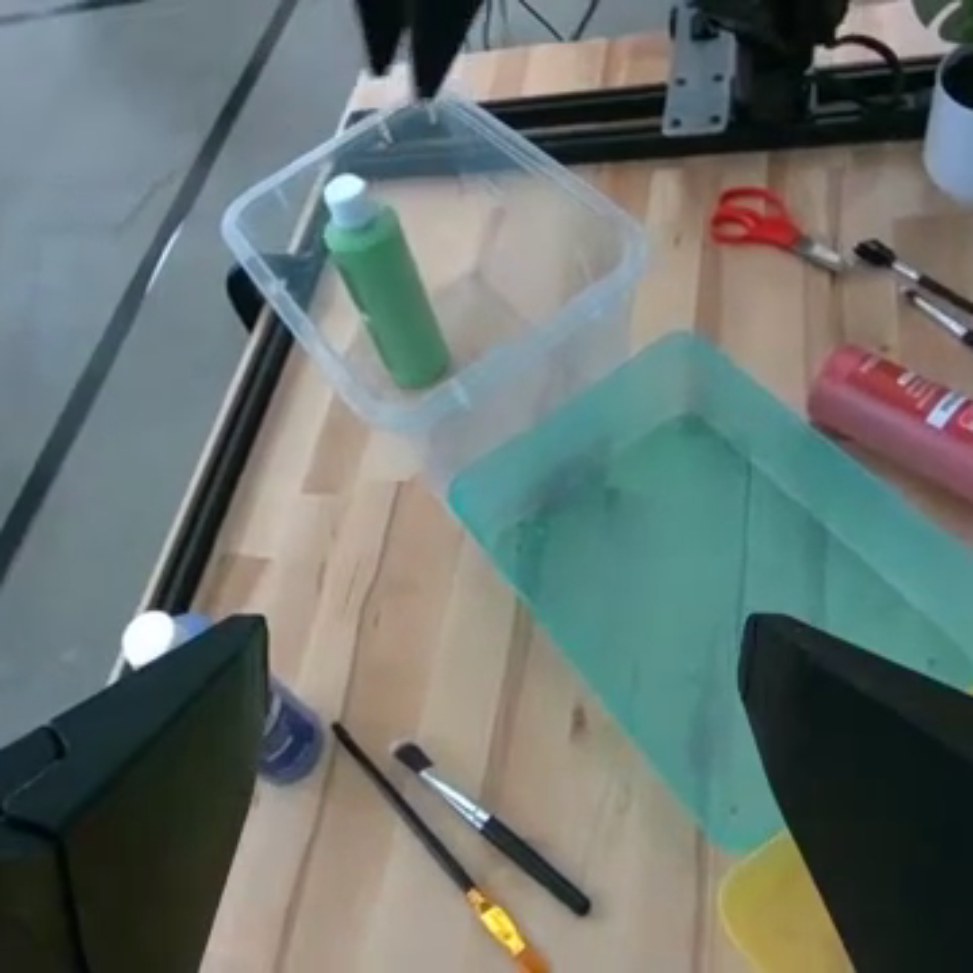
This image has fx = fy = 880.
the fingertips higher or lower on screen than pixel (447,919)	higher
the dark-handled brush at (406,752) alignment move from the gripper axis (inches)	left by 1.0, then down by 10.1
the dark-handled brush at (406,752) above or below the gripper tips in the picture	below
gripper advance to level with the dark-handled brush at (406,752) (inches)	12.9
